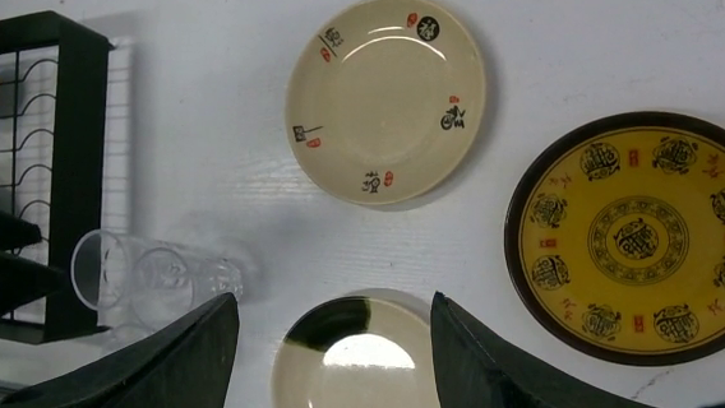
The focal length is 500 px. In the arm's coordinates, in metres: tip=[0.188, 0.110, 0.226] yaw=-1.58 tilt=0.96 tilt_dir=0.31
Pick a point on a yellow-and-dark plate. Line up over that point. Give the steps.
Yellow-and-dark plate: at (627, 228)
Where the gripper would land: (472, 278)
Error right in the image ≈ 0.096 m
Error up in the image ≈ 0.033 m
Image right, in the arm's axes = (cos(yaw), sin(yaw)) = (cos(-1.58), sin(-1.58)) = (-0.009, -1.000)
Image up, in the arm's axes = (-sin(yaw), cos(yaw)) = (1.000, -0.009)
Move = error right × image right + error up × image up = 0.096 × (-0.009, -1.000) + 0.033 × (1.000, -0.009) = (0.032, -0.096) m
New position = tip + move = (0.188, 0.110) + (0.032, -0.096) = (0.220, 0.014) m
Length of the move = √(0.032² + (-0.096)²) = 0.101 m
Lined up to begin with (within 0.02 m)? 0.101 ≥ 0.02, so no
